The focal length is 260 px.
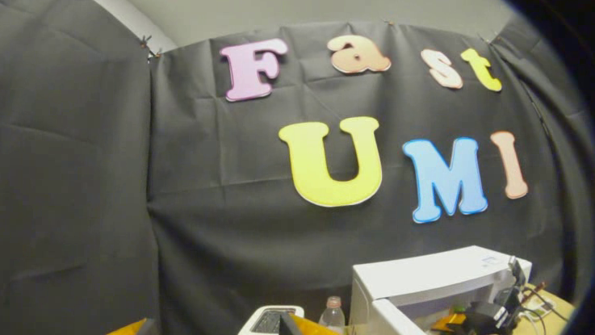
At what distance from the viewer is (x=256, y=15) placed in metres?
2.232

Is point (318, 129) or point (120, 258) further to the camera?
point (318, 129)

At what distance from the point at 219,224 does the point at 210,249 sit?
0.353 feet

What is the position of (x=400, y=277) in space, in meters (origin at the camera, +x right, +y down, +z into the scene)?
(0.271, 0.278, 0.546)

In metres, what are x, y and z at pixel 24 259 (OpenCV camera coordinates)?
(-0.574, 0.211, 0.282)

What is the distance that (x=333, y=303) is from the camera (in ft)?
1.777

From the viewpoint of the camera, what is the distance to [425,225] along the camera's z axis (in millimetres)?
831

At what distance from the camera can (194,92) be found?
1.026 m

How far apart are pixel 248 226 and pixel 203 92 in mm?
671

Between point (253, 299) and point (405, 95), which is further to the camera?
point (405, 95)

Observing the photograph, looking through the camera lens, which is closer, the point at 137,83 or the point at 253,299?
the point at 253,299

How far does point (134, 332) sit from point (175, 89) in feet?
3.839

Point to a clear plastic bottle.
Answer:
(333, 315)

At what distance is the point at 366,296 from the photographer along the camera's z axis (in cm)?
50.5

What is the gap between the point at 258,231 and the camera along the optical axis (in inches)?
32.07

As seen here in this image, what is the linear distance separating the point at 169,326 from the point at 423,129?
4.328 feet

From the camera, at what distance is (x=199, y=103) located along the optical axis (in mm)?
1001

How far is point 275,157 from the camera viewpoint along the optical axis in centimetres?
90.0
